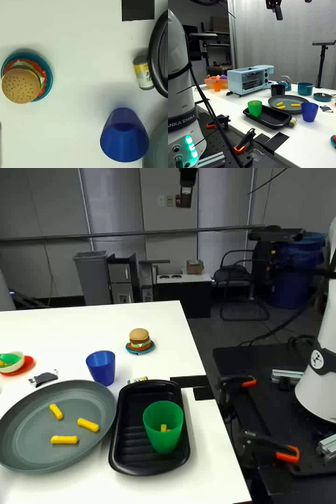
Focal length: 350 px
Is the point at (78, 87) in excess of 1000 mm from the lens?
No
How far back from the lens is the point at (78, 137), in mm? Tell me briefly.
689 mm, roughly.
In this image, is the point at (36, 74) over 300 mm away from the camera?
Yes
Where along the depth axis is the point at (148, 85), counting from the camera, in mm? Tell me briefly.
Somewhere near 604 mm.
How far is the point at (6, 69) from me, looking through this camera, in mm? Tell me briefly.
Roughly 617 mm from the viewpoint.
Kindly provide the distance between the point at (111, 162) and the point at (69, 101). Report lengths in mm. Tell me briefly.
I get 154 mm.
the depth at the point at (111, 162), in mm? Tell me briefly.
Maybe 705 mm.
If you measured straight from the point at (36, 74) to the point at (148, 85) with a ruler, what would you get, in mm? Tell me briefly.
I get 189 mm.
